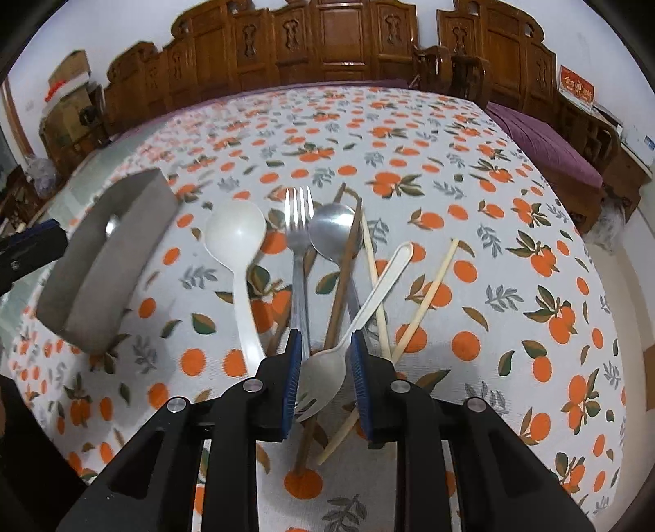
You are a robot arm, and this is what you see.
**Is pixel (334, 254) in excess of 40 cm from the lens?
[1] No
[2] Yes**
1

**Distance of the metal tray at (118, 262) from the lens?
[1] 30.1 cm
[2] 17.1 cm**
2

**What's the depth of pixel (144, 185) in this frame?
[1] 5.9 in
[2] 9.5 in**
2

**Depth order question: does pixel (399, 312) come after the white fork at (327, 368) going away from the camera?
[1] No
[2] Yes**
2

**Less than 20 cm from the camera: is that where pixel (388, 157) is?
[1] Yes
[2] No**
2

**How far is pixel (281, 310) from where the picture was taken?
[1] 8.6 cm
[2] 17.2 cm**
2

